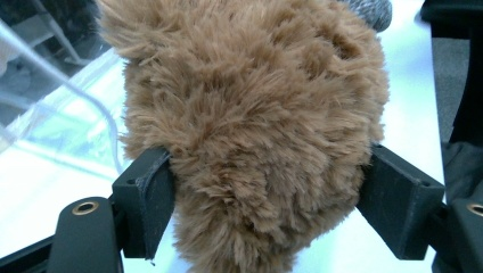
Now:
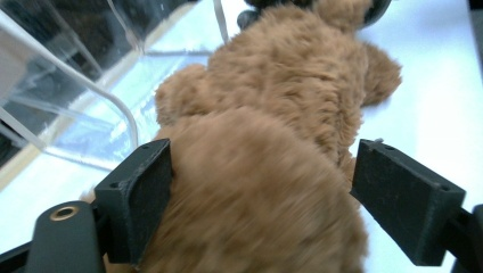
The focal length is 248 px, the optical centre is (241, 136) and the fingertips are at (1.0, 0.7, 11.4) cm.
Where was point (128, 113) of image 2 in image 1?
[107, 113]
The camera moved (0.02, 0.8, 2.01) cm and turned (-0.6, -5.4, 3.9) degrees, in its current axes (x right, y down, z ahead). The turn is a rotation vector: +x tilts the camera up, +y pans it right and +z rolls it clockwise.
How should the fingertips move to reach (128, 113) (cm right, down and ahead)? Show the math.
Same point in image 1: (107, 113)
Lens distortion: small
Corrected for the turn = (107, 113) rotated by (0.6, 5.4, -3.9) degrees = (134, 119)
Disparity in x = 134 − 128 = 6 px, too small to triangulate
Depth by eye ≈ 23.8 cm
Right of the camera ≈ -11.0 cm
Down from the camera ≈ -2.3 cm
Offset = (right, down, depth) − fingertips = (-11.0, -2.3, 23.8) − (1.0, 0.7, 11.4) = (-12.0, -3.0, 12.4) cm
Would closing now pinch that exact spot? no
